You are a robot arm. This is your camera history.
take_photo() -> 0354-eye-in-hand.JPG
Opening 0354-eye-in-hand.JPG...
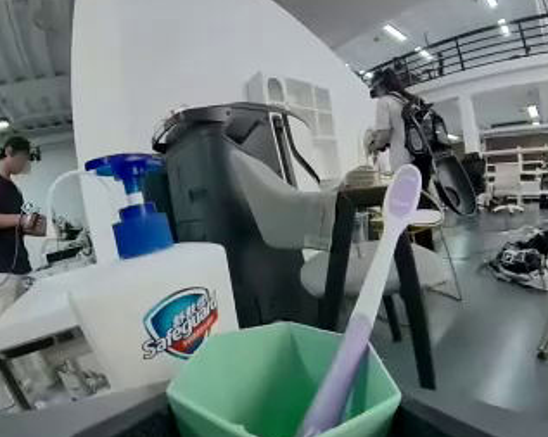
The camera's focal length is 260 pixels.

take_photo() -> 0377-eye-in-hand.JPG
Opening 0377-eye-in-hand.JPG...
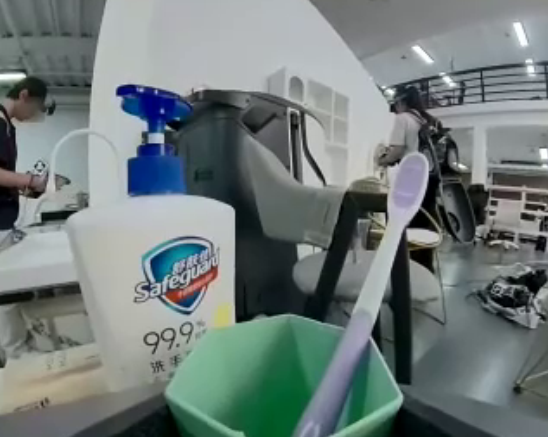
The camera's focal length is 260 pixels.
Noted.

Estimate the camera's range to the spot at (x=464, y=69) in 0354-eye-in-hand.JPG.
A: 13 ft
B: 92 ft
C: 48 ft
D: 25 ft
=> A
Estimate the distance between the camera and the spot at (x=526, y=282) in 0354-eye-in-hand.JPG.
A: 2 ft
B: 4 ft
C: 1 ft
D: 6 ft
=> B
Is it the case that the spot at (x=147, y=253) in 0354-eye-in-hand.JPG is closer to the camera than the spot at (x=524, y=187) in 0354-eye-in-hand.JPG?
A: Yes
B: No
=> A
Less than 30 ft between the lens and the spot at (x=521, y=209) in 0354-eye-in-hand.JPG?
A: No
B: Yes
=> B
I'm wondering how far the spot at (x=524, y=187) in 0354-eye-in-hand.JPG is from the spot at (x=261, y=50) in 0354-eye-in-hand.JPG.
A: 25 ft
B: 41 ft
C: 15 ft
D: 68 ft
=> C
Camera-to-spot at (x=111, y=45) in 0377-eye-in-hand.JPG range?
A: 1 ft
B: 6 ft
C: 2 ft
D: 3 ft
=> D
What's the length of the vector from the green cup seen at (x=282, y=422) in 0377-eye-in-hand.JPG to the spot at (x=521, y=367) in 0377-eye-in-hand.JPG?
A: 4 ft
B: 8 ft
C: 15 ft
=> A
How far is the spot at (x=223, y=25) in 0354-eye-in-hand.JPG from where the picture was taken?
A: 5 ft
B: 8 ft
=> B
